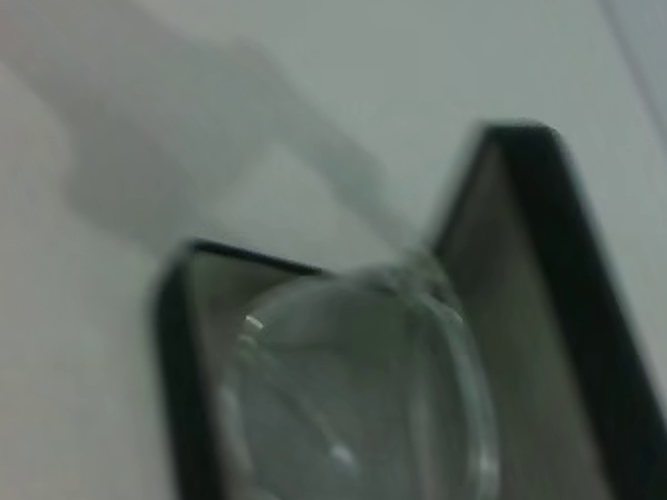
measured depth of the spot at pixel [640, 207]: 0.507 metres
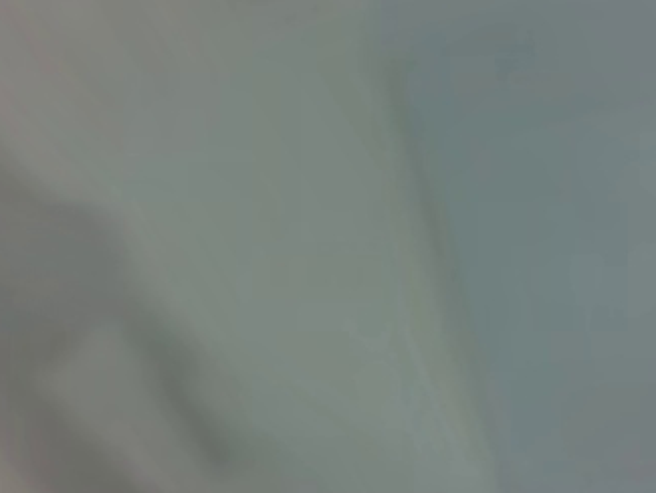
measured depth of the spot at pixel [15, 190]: 0.342 metres
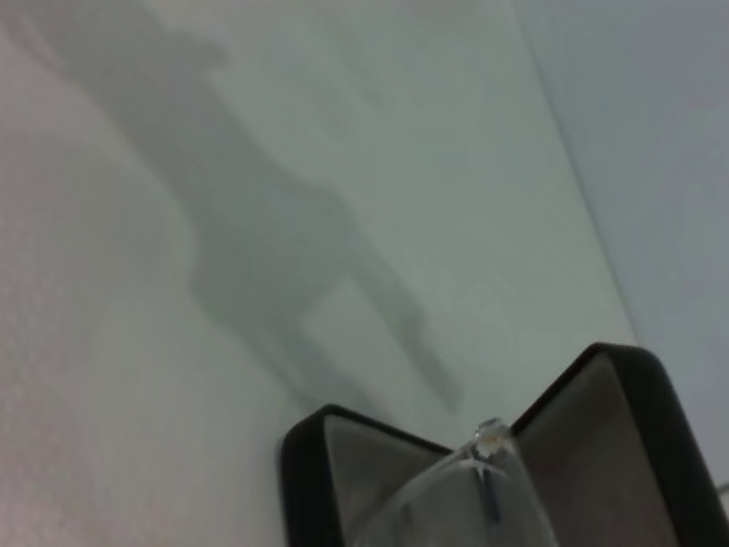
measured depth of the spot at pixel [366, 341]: 0.314 metres
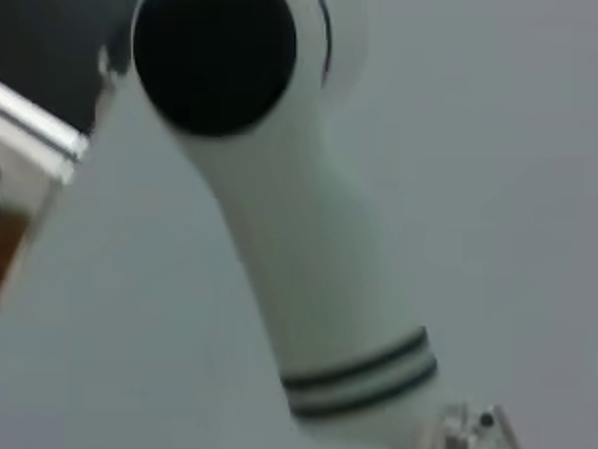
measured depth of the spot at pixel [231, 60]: 0.380 metres
